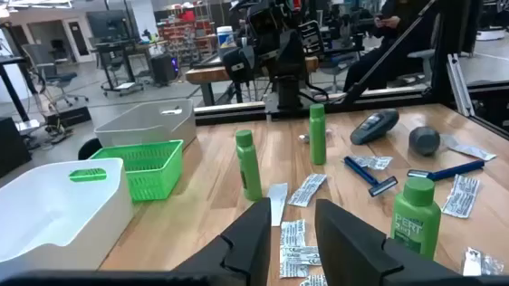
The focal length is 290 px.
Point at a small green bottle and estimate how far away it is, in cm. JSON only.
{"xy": [316, 108], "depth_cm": 45.4}
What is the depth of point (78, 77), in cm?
399.1
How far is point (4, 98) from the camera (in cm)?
344.3
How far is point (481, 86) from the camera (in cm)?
72.8
